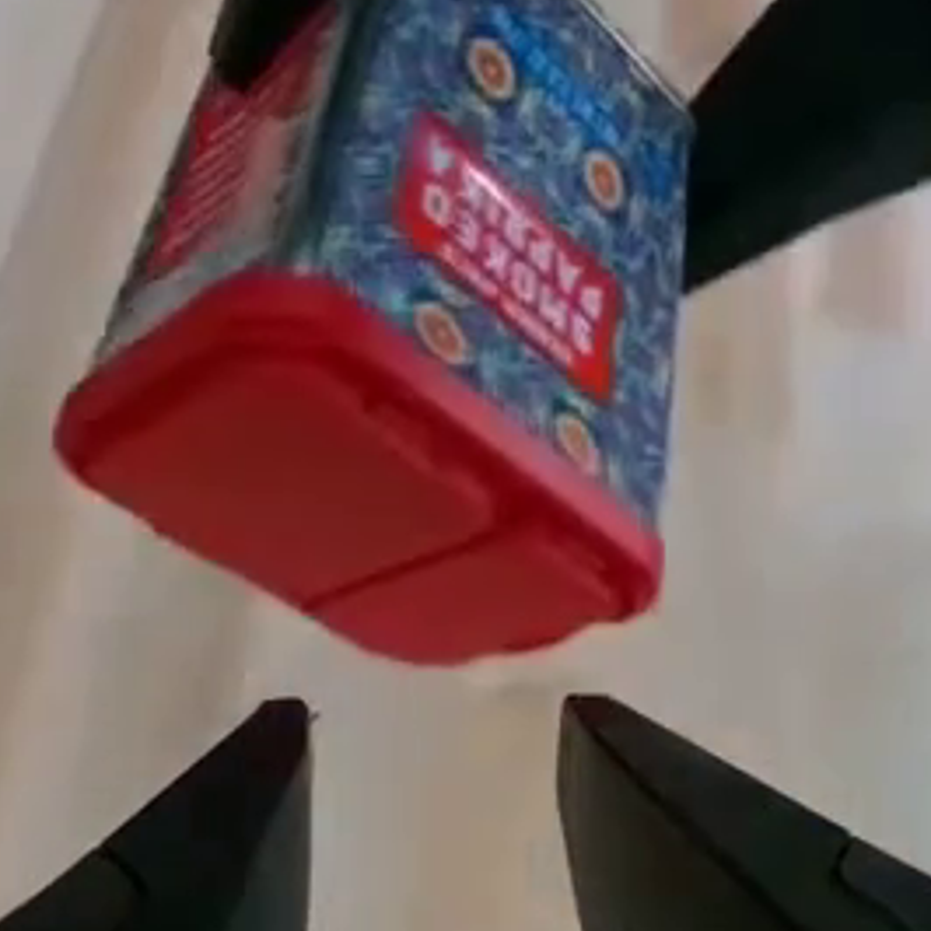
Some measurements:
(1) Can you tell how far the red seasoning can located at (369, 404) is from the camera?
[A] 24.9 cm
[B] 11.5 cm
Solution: B
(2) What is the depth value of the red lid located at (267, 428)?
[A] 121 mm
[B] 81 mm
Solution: A
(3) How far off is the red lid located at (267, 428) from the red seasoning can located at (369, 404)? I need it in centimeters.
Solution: 1.2 cm
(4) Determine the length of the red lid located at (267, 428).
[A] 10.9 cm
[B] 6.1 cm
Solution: B
